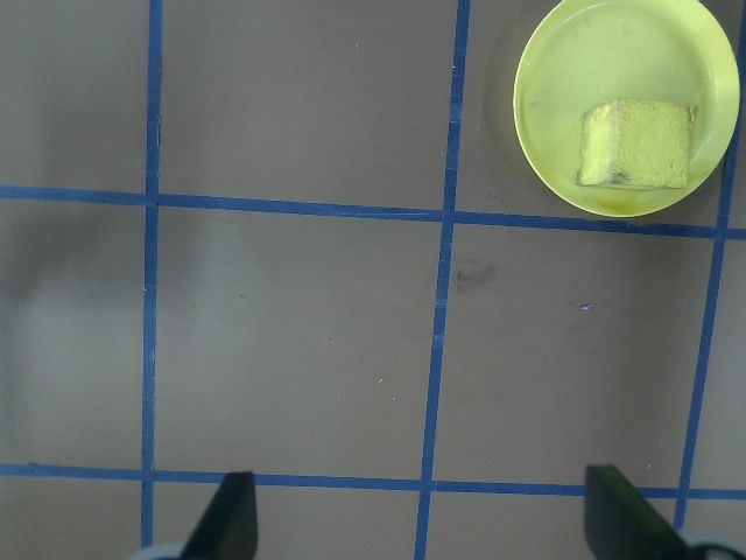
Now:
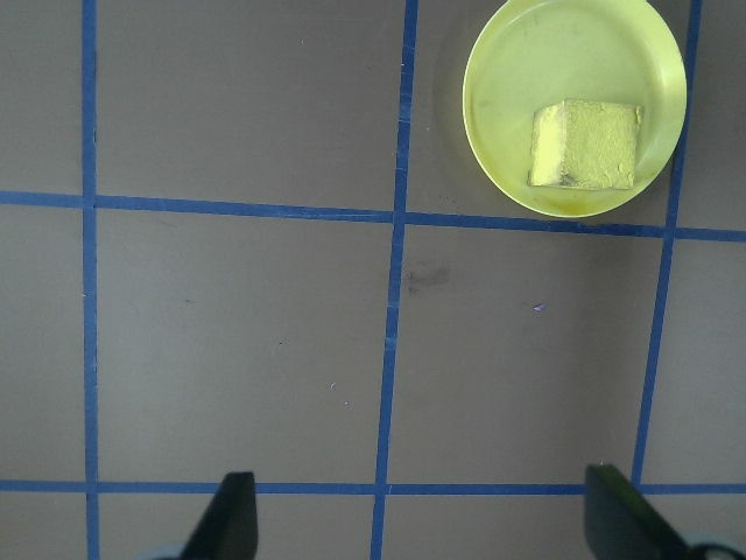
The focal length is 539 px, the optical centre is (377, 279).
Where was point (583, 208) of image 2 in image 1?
[632, 208]
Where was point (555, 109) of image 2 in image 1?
[607, 108]
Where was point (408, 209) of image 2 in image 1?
[457, 208]
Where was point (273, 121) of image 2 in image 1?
[327, 123]
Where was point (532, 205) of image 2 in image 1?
[581, 204]
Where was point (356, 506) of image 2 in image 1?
[401, 502]
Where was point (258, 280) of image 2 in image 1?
[310, 277]
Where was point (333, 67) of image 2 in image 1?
[386, 69]
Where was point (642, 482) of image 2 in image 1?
[691, 486]
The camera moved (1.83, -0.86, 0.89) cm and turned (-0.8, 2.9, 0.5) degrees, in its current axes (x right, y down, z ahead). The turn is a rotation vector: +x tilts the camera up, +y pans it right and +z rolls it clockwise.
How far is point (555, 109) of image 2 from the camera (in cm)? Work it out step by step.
In image 1: (607, 108)
Lens distortion: small
With the camera's turn undone = (607, 108) rotated by (0.8, -2.9, -0.5) degrees = (575, 101)
Shift in x = 575 - 555 = 20 px
Pixels from centre = 575 - 377 = 198 px
Depth = (focal length · move right - pixels from centre · move ahead) / shift = (539 · 1.83 - 198 · 0.89) / 20 = (986.37 - 176.22) / 20 = 810.15 / 20 = 40.5 cm
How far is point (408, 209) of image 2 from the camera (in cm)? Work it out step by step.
In image 1: (457, 208)
Lens distortion: small
With the camera's turn undone = (457, 208) rotated by (0.8, -2.9, -0.5) degrees = (429, 200)
Shift in x = 429 - 408 = 21 px
Pixels from centre = 429 - 377 = 52 px
Depth = (focal length · move right - pixels from centre · move ahead) / shift = (539 · 1.83 - 52 · 0.89) / 21 = (986.37 - 46.28) / 21 = 940.09 / 21 = 44.8 cm
